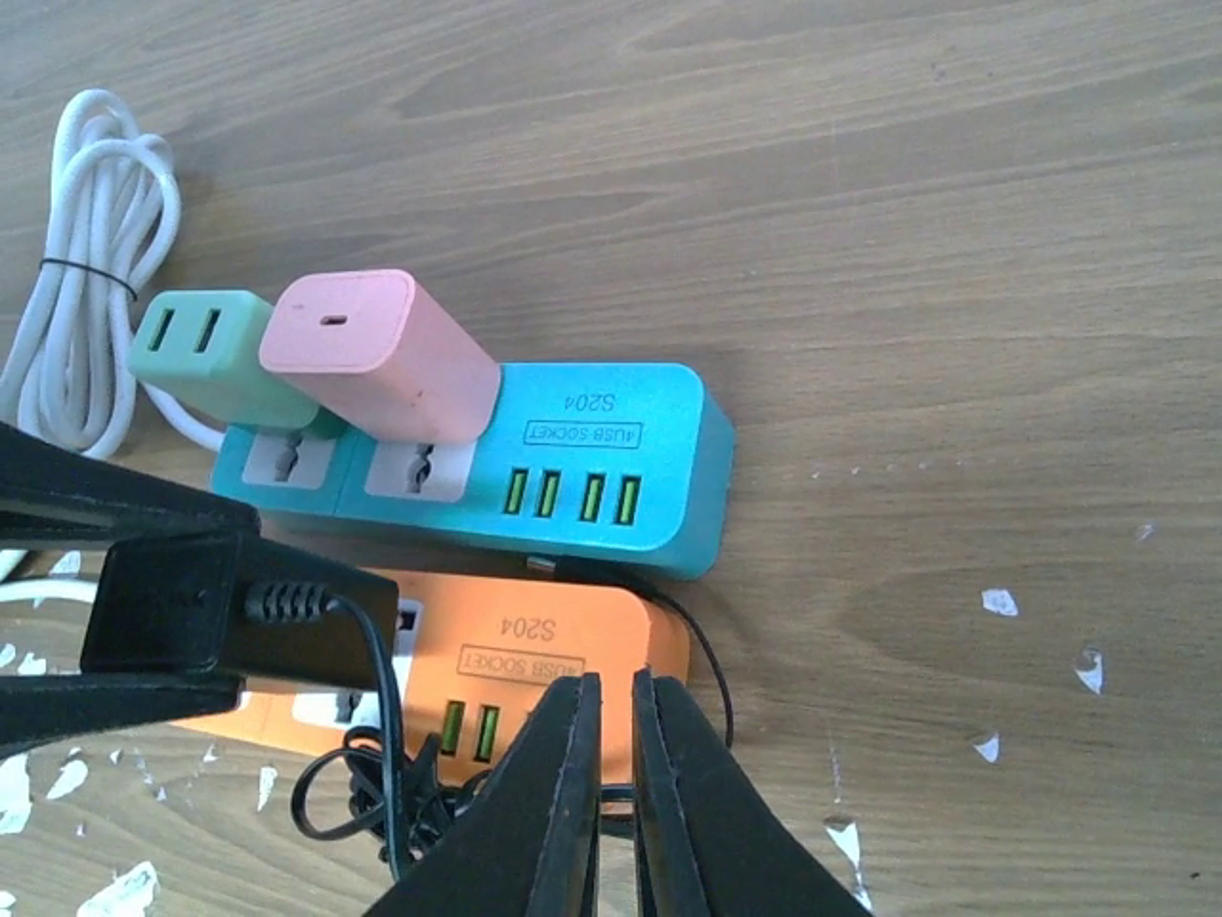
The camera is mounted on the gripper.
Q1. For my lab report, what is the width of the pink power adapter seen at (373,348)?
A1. About 5.9 cm

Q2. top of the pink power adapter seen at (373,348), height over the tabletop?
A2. About 7.4 cm

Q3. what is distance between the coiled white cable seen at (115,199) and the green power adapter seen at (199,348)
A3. About 18.8 cm

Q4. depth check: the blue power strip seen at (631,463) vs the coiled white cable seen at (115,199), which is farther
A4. The coiled white cable

